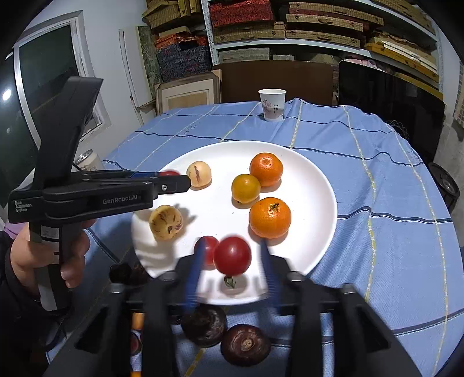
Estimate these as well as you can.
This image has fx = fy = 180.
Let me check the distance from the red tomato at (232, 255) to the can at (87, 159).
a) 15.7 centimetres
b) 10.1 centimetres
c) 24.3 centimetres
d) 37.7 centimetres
d) 37.7 centimetres

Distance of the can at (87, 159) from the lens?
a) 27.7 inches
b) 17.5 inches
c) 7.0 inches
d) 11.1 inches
d) 11.1 inches

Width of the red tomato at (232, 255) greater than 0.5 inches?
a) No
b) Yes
b) Yes

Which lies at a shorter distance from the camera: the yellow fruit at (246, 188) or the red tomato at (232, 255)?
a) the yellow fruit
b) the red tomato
b) the red tomato

